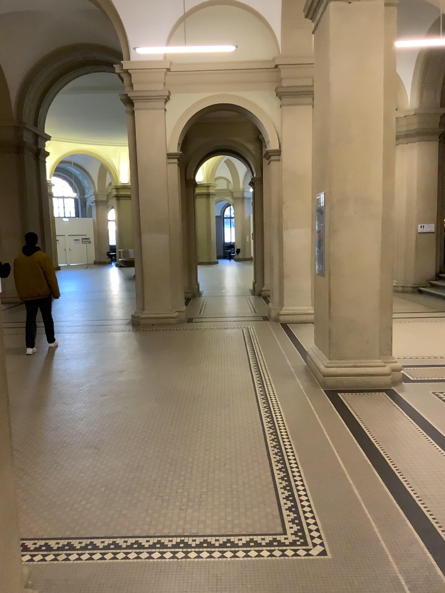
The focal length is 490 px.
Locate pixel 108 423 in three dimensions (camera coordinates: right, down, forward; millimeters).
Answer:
(-981, 1167, 4293)

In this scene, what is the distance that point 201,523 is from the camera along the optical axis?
9.14 ft

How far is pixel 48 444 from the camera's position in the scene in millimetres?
3939

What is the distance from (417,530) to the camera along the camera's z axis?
2.68 m

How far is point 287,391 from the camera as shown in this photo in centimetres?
498

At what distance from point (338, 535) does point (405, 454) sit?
117cm

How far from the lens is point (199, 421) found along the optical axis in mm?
4289

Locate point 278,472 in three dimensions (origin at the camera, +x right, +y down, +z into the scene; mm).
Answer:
(387, 1250, 3371)

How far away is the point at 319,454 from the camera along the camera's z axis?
363 centimetres

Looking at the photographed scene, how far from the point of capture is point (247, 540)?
8.63 ft

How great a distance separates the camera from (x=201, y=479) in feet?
10.8

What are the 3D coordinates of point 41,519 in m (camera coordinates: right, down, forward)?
(-1.05, 1.33, 2.87)

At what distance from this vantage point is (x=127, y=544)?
261 cm

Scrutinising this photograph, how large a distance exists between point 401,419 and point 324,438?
0.80 metres
